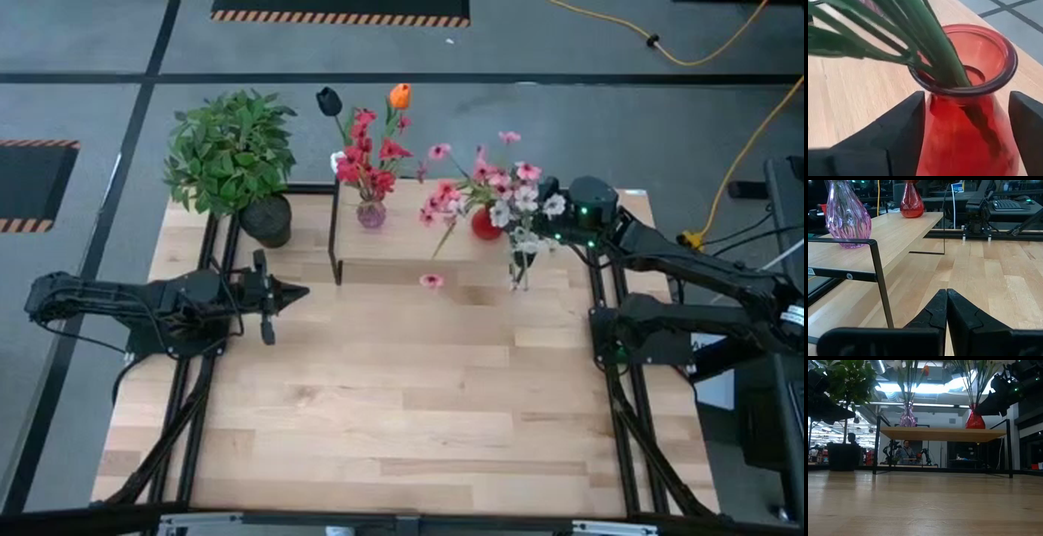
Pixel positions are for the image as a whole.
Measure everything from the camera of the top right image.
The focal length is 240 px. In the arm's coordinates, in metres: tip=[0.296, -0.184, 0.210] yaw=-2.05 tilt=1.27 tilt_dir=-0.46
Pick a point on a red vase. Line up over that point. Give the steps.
Red vase: pixel (967, 122)
Spot straight below the gripper: (968, 107)
Error right in the image ≈ -0.001 m
Error up in the image ≈ -0.006 m
Image right, in the arm's axes = (cos(yaw), sin(yaw)) = (cos(-2.05), sin(-2.05)) = (-0.461, -0.887)
Image up, in the arm's axes = (-sin(yaw), cos(yaw)) = (0.887, -0.461)
Move = error right · image right + error up · image up = -0.001 · (-0.461, -0.887) + (-0.006) · (0.887, -0.461) = (-0.005, 0.004) m
New position = tip + move = (0.296, -0.184) + (-0.005, 0.004) = (0.291, -0.180) m
Length of the move = √((-0.005)² + 0.004²) = 0.006 m
Lined up before the move (within 0.02 m)? 0.006 < 0.02, so yes
